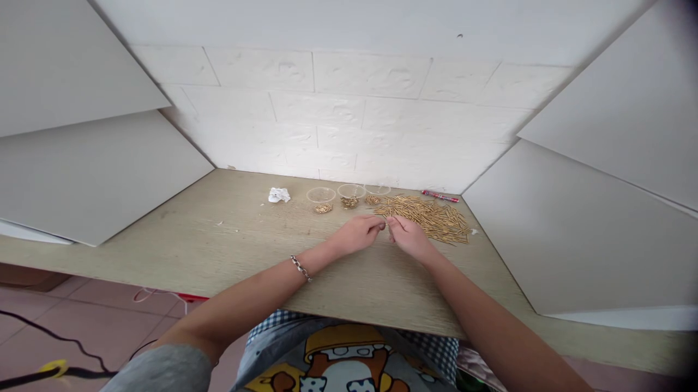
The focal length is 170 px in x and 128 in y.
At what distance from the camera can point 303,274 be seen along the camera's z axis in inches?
9.89

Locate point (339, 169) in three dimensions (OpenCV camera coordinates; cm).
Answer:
(-0.9, -10.6, 51.3)

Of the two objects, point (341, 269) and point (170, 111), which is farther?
point (170, 111)

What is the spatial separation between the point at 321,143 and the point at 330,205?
0.692ft

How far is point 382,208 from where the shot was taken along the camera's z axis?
452mm

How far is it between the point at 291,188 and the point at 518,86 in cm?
53.6

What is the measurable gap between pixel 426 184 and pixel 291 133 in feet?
1.365

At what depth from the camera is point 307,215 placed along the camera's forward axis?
41.7 cm

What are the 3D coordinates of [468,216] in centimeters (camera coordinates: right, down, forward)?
(32.5, 6.4, 44.7)

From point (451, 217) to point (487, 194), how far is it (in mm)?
121

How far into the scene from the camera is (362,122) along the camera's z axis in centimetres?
38.0

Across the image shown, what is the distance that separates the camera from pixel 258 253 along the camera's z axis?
329 mm

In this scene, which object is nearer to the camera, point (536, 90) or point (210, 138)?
point (536, 90)

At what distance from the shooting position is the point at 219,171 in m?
0.575

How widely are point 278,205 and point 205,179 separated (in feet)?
0.981

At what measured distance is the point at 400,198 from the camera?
1.603ft

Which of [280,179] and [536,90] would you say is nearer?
[536,90]

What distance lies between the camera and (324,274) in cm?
30.1

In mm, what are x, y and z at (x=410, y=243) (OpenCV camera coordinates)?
(111, 98, 280)

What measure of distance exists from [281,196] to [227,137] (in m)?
0.266

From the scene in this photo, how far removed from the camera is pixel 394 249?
0.349 m
